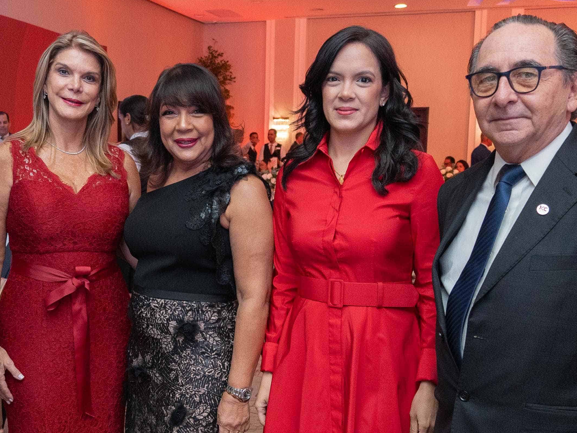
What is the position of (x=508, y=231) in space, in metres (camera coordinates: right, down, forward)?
(0.44, 0.03, 1.48)

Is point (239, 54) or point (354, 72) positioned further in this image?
point (239, 54)

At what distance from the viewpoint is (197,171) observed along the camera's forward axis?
2.18 meters

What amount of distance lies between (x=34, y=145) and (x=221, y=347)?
2.83 feet

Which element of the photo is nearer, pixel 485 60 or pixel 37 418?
pixel 485 60

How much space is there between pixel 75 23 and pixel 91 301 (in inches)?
418

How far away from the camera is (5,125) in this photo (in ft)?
29.4

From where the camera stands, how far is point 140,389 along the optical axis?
2.15m

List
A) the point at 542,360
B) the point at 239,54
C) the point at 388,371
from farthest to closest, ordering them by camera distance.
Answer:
the point at 239,54 > the point at 388,371 > the point at 542,360

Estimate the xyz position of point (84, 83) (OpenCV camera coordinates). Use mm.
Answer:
(-632, -411, 2155)

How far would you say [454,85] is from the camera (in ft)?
51.7

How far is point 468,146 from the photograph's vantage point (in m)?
15.7

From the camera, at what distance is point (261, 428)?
440 centimetres

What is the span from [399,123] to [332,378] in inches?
29.1

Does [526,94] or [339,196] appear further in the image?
[339,196]

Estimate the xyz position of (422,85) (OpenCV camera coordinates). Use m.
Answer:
(2.89, -2.84, 15.99)

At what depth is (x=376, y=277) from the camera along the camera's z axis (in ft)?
6.41

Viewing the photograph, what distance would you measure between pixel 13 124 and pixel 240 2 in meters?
6.19

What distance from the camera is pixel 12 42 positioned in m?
9.49

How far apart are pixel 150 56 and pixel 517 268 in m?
13.7

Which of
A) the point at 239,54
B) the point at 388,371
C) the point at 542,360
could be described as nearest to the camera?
the point at 542,360

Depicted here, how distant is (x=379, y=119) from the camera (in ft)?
6.80

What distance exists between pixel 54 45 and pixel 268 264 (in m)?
0.94
